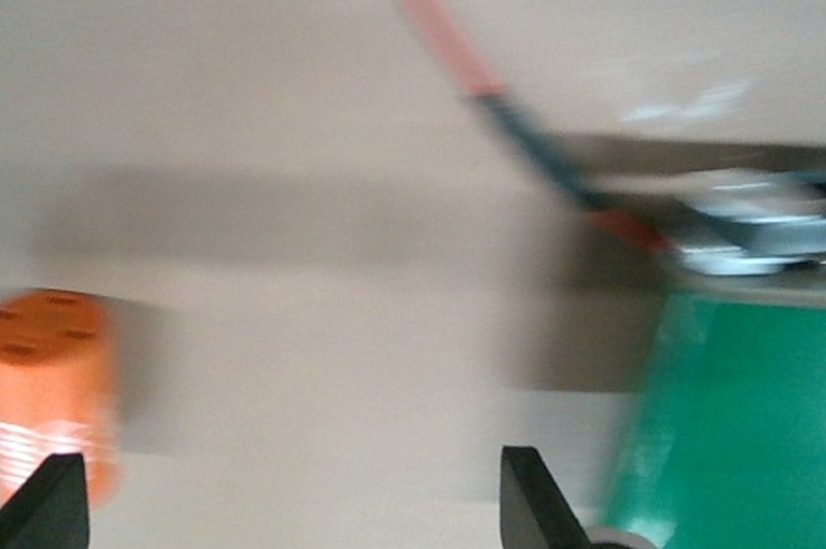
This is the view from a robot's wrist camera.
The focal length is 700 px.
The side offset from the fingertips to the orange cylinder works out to 95 mm left.
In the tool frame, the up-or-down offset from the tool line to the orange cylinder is 2 mm up.
